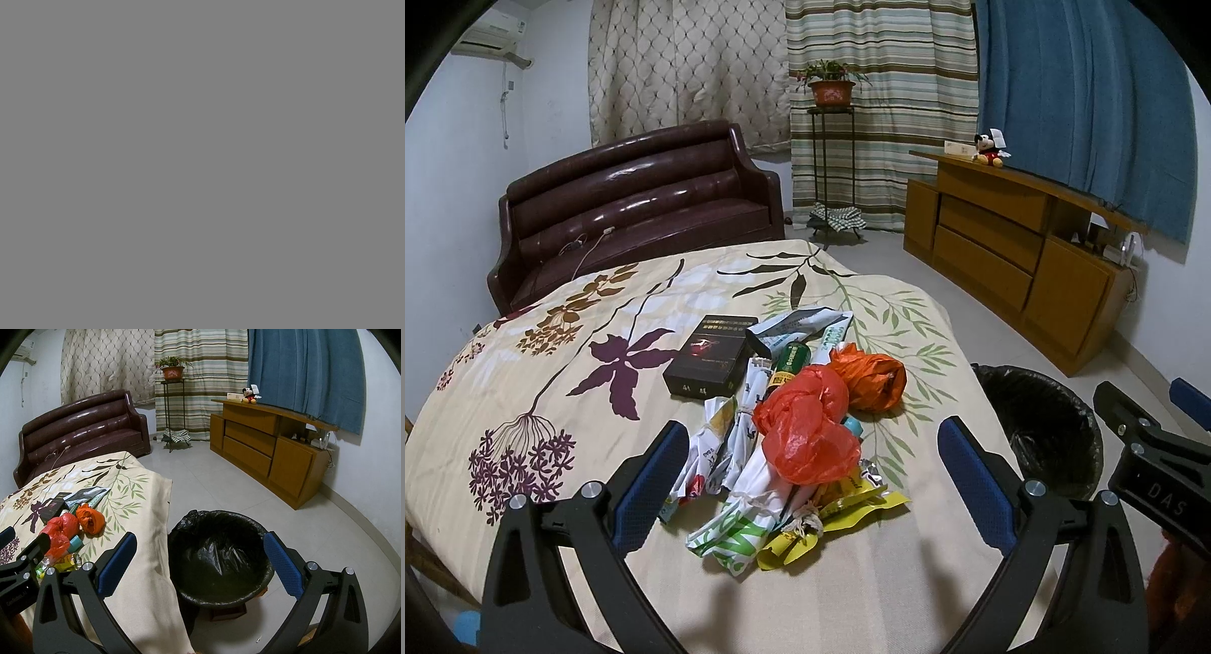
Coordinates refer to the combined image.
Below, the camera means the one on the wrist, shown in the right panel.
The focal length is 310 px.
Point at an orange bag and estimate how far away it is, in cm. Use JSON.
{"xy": [870, 380], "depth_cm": 19.9}
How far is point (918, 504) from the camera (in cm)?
15.6
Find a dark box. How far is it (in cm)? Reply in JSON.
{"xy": [709, 359], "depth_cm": 23.4}
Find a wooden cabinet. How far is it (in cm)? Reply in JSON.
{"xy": [1009, 241], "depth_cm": 110.7}
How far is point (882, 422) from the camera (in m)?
0.21
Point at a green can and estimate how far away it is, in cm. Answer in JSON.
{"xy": [790, 359], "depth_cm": 23.5}
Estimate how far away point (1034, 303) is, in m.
1.06
